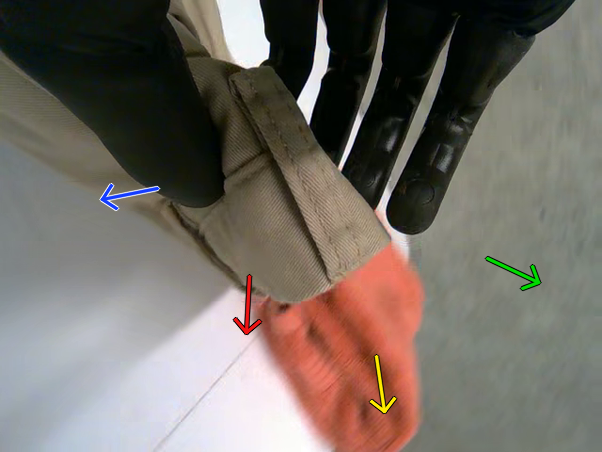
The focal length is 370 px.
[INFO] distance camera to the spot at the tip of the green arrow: 60 centimetres
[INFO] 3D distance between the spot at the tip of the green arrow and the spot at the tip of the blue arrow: 65 centimetres
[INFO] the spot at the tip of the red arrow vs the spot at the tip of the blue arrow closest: the spot at the tip of the blue arrow
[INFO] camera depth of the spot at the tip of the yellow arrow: 26 centimetres
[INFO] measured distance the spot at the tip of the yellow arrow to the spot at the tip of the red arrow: 11 centimetres
